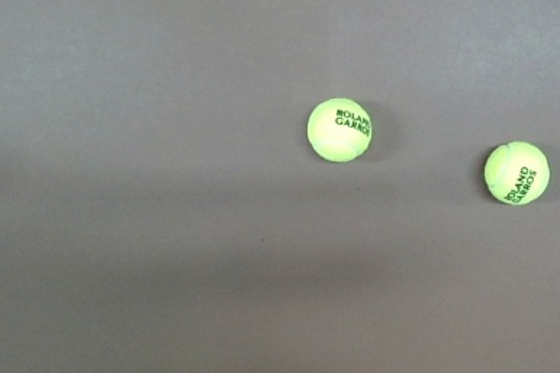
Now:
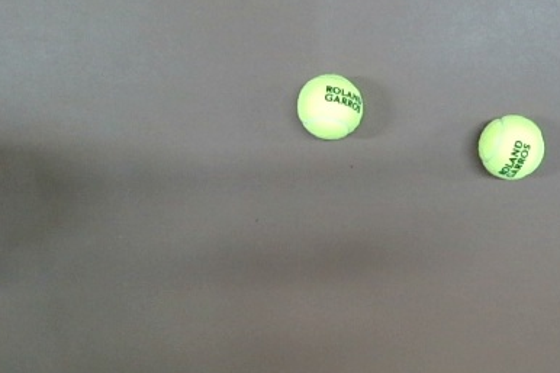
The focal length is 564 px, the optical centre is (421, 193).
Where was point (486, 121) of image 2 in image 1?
[493, 147]
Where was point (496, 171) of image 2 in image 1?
[502, 197]
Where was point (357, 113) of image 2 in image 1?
[366, 137]
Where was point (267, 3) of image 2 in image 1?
[280, 28]
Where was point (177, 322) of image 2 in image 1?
[180, 341]
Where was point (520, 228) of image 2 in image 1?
[523, 253]
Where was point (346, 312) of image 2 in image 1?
[349, 334]
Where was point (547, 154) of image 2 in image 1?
[552, 180]
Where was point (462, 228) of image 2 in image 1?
[466, 252]
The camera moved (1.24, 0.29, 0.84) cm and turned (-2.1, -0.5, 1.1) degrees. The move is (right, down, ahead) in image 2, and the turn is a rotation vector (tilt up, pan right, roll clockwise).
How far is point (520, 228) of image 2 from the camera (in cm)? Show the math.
Same point in image 1: (523, 253)
Lens distortion: small
With the camera's turn undone = (523, 253) rotated by (2.1, 0.5, -1.1) degrees = (529, 230)
Disparity in x = 529 − 520 = 9 px, too small to triangulate
Depth ≈ 65.2 cm
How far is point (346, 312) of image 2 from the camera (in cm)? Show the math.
Same point in image 1: (349, 334)
Lens distortion: small
With the camera's turn undone = (349, 334) rotated by (2.1, 0.5, -1.1) degrees = (357, 313)
Disparity in x = 357 − 346 = 11 px
Pixels from centre = 357 − 421 = -64 px
Depth = (focal length × move right − pixels from centre × move ahead) ÷ disparity = (564 × 1.24 − (-64) × 0.84) ÷ 11 = (699.36 − (-53.76)) ÷ 11 = 753.12 ÷ 11 = 68.5 cm
